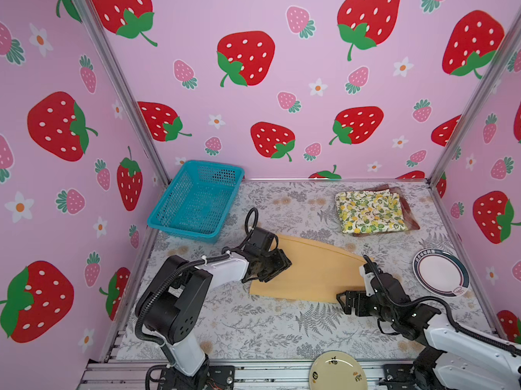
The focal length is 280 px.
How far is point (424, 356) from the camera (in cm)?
67.7
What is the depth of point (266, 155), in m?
1.180
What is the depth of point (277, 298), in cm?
90.1
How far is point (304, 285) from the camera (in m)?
0.907
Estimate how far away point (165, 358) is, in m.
0.560
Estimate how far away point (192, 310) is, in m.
0.487
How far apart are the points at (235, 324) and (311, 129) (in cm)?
74.6
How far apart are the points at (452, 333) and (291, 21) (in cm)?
88.6
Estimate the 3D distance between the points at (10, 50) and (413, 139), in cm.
120.3
